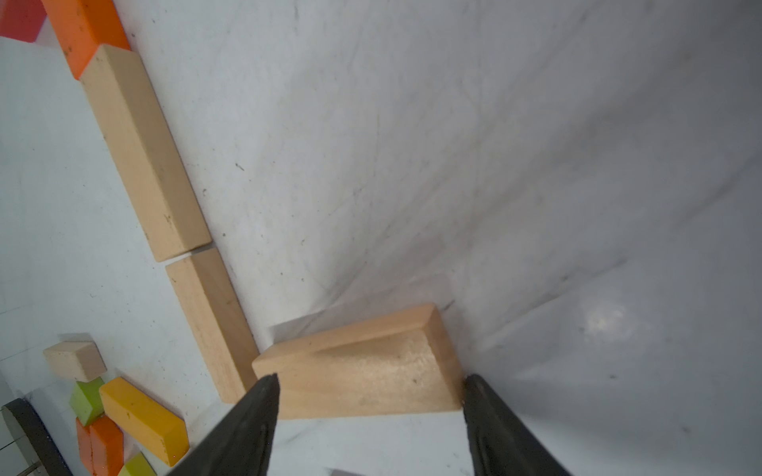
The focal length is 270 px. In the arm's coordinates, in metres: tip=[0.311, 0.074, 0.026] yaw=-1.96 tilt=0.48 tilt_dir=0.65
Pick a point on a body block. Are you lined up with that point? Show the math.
Body block: pixel (362, 367)
Spot straight below the gripper: (374, 388)
Offset right in the picture ≈ -0.005 m
Offset up in the picture ≈ 0.007 m
Picture right, in the arm's axes = (cos(yaw), sin(yaw)) = (cos(-1.96), sin(-1.96)) = (-0.379, -0.925)
Picture up, in the arm's axes = (-sin(yaw), cos(yaw)) = (0.925, -0.379)
Move = offset right × picture right + offset up × picture up = -0.005 × (-0.379, -0.925) + 0.007 × (0.925, -0.379) = (0.008, 0.002) m
Goal = tip + move = (0.311, 0.074) + (0.008, 0.002) = (0.319, 0.076) m
Length of the move = √(0.008² + 0.002²) = 0.008 m
Lined up (within 0.02 m)? 0.008 < 0.02, so yes
